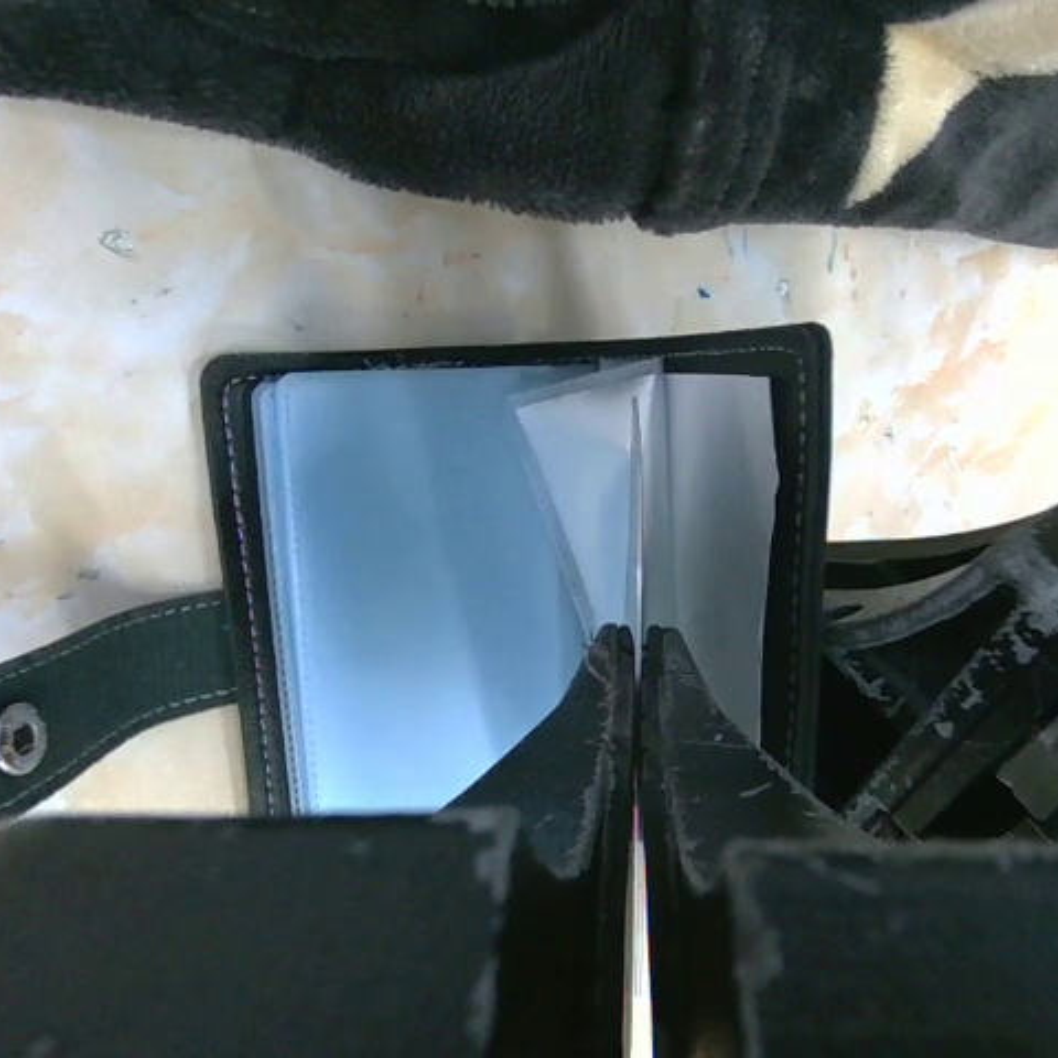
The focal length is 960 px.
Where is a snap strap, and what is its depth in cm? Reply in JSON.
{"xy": [69, 715], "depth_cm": 15.4}
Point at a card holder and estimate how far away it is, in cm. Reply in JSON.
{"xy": [400, 574], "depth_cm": 17.4}
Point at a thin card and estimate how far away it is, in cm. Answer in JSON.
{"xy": [640, 497], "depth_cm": 15.7}
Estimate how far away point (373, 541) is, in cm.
17.3
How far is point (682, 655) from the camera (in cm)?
13.3
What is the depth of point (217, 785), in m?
0.18
